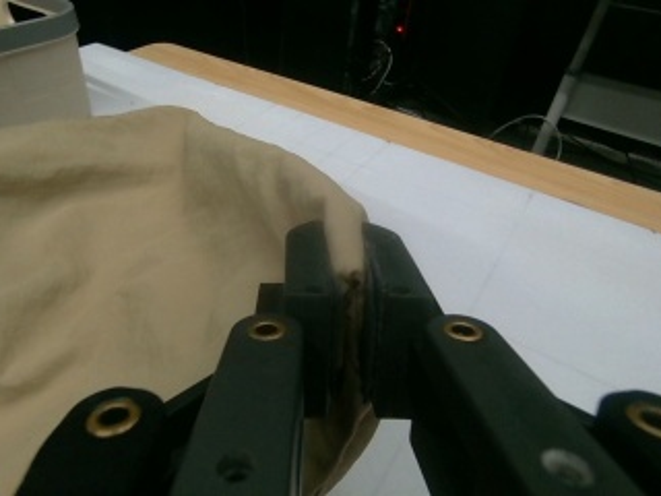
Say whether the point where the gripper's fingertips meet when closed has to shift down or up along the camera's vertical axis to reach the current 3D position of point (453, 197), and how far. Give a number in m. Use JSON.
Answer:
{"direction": "up", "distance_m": 0.043}

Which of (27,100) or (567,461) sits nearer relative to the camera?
(567,461)

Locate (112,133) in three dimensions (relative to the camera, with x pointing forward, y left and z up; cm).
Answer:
(20.7, 10.4, 5.5)

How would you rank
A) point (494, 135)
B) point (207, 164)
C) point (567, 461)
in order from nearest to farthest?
point (567, 461), point (207, 164), point (494, 135)

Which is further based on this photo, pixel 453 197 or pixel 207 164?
pixel 453 197

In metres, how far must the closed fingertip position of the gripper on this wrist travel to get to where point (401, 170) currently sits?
0.256

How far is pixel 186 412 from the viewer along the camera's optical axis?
0.207 feet

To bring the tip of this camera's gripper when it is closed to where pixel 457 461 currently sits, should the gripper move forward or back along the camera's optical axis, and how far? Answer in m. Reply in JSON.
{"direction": "back", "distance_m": 0.053}

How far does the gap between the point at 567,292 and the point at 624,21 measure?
1364mm

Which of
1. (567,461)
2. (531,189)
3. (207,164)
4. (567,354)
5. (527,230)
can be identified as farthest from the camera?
(531,189)

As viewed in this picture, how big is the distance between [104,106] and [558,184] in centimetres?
40.9

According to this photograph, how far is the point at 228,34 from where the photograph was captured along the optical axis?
1.318m

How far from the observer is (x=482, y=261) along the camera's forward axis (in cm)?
28.3

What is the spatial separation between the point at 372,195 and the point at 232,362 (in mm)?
273

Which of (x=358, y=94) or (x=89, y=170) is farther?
(x=358, y=94)

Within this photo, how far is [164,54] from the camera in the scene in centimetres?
55.6

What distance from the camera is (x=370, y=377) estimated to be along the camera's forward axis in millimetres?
83

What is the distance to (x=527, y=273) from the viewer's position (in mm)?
278

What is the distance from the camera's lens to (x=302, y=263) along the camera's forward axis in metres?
0.088

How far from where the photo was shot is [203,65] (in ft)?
1.757

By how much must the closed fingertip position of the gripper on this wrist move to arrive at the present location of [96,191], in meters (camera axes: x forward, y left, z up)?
(0.088, 0.110, 0.033)

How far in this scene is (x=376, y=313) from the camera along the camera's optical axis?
0.081m

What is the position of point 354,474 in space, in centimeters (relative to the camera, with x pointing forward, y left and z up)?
(18.0, -0.9, -9.1)

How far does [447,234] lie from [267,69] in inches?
50.43

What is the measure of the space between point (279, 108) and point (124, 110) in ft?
0.467

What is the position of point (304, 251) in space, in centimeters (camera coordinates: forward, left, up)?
(9.3, 0.5, -0.1)

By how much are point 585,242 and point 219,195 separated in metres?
0.245
